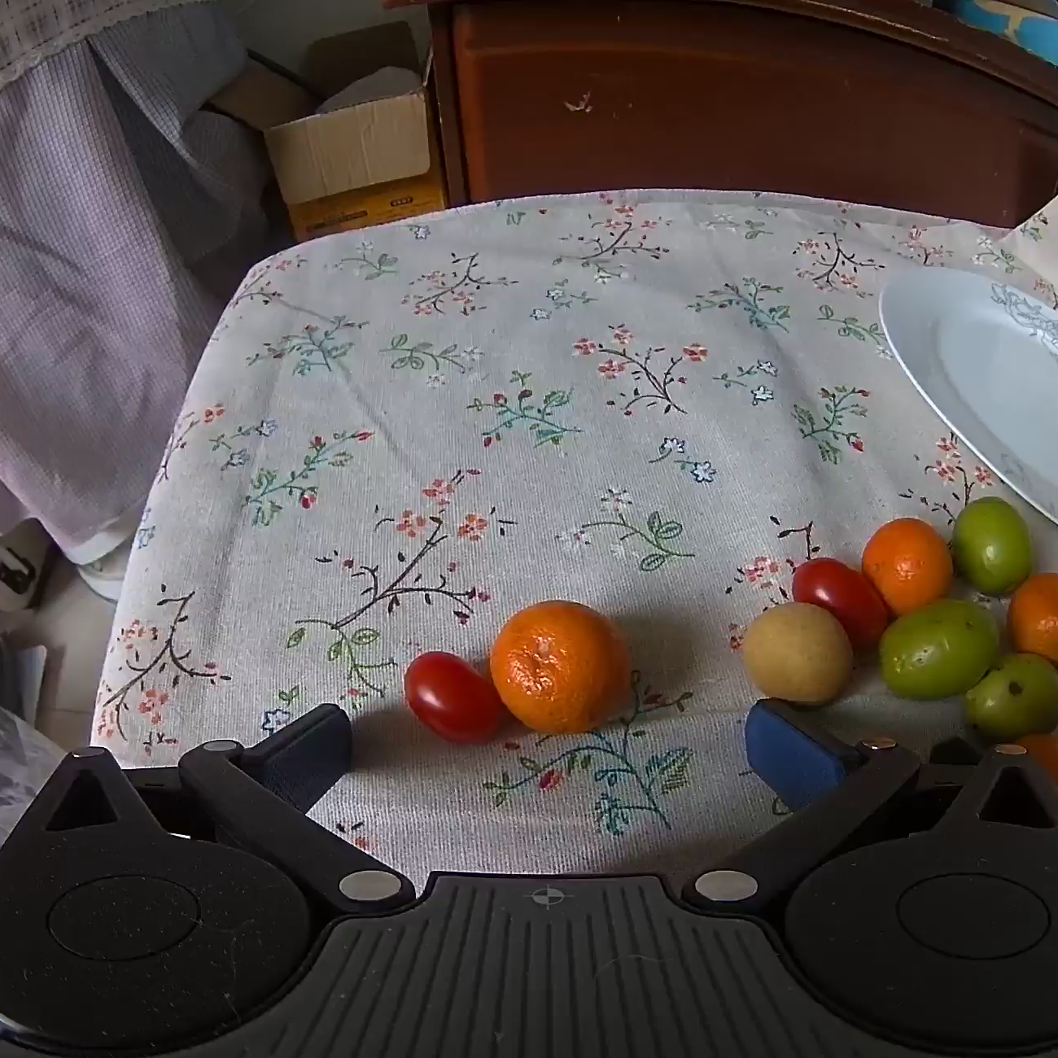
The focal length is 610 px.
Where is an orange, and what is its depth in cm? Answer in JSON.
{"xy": [559, 662], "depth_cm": 13.8}
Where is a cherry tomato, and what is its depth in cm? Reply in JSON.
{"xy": [447, 692], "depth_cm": 14.5}
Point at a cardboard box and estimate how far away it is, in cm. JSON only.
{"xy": [360, 163], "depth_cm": 36.8}
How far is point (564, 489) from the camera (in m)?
0.20
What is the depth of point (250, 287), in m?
0.28
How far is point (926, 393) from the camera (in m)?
0.20
